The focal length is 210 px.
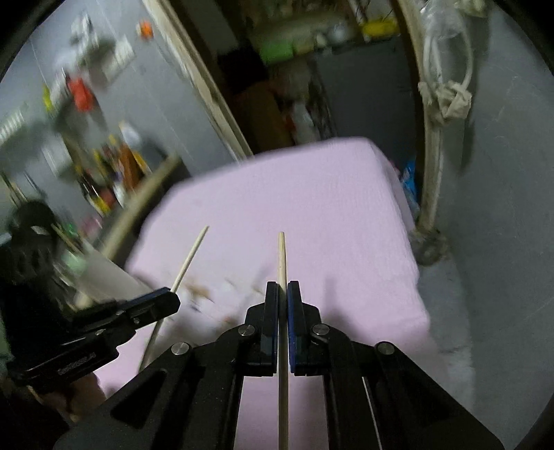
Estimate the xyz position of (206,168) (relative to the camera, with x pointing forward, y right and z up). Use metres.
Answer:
(0.781, -0.286, 0.258)

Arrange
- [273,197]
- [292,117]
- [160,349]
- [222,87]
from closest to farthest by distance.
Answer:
[160,349], [273,197], [222,87], [292,117]

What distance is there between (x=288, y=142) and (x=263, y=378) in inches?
63.63

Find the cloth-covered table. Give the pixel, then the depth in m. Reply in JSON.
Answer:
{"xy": [312, 194], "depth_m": 0.286}

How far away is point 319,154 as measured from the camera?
0.341 m

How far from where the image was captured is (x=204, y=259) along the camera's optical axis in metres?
0.281

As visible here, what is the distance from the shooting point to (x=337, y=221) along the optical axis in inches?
9.48

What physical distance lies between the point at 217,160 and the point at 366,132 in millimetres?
737

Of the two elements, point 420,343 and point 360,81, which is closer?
point 420,343

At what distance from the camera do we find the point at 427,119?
0.516 metres

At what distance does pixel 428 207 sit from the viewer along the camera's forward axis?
788 millimetres

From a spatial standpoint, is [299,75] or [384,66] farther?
[299,75]

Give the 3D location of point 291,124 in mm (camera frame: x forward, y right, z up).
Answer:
(1431, 92, 806)

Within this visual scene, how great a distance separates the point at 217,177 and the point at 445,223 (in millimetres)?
999

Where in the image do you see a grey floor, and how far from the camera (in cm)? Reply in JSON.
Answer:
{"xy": [447, 311], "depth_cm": 63.0}

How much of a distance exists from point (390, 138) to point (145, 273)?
1166mm

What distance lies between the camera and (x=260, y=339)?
8.0 centimetres

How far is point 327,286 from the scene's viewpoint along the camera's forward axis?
7.73 inches

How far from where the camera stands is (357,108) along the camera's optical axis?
83.4 centimetres
